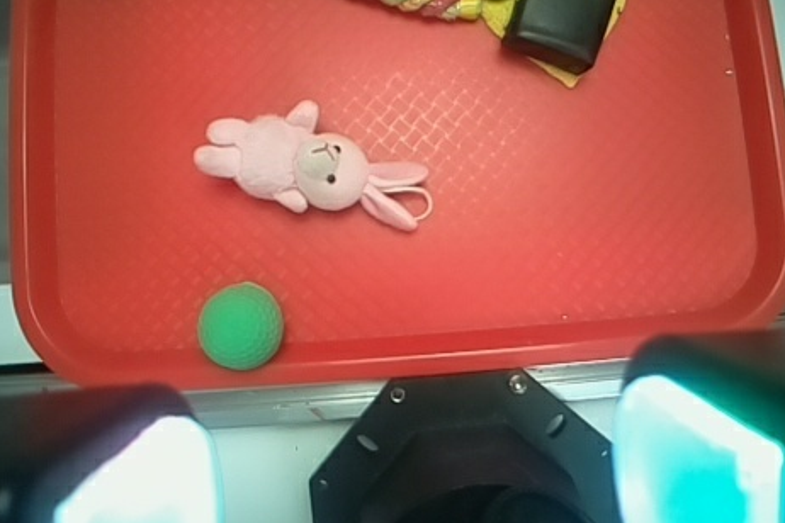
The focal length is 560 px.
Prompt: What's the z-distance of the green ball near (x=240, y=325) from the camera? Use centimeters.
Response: 26.3 cm.

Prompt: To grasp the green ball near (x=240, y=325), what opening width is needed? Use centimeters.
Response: 4.0 cm.

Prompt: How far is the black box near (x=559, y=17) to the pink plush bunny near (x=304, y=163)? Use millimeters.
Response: 144 mm.

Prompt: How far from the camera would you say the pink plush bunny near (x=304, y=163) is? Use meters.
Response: 0.265 m.

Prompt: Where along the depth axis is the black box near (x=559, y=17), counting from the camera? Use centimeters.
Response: 27.5 cm.

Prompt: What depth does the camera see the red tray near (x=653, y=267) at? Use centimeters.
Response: 29.3 cm.

